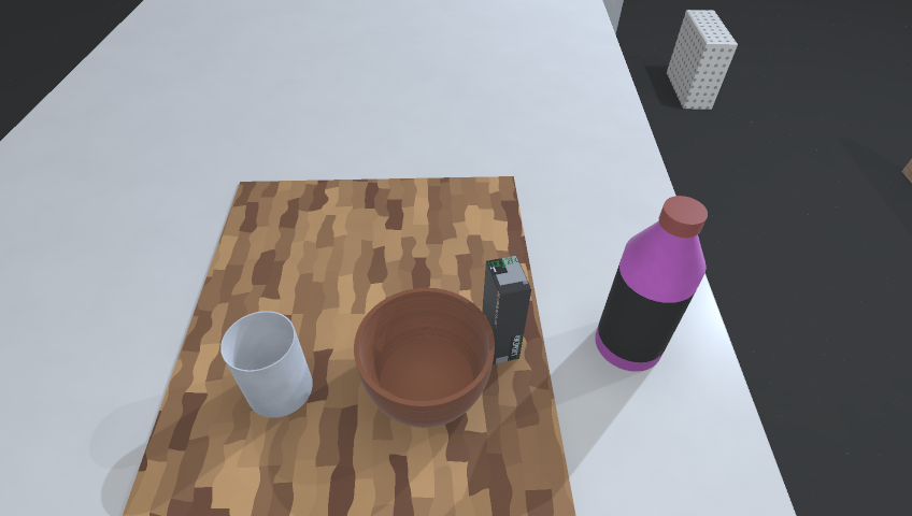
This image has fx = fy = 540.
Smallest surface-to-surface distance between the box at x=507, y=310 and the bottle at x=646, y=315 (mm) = 74
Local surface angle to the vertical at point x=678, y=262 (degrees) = 28
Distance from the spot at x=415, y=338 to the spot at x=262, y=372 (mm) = 143
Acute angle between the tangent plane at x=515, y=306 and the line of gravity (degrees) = 0
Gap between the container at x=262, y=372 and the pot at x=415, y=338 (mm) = 43
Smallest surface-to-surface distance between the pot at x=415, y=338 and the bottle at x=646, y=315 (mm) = 104
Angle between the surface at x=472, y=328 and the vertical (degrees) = 7
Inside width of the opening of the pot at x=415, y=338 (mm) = 102
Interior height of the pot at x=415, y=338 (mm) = 57
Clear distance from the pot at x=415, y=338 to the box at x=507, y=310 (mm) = 5
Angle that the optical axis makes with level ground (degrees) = 47
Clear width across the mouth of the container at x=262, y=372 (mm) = 53
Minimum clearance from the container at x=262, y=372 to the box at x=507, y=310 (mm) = 156
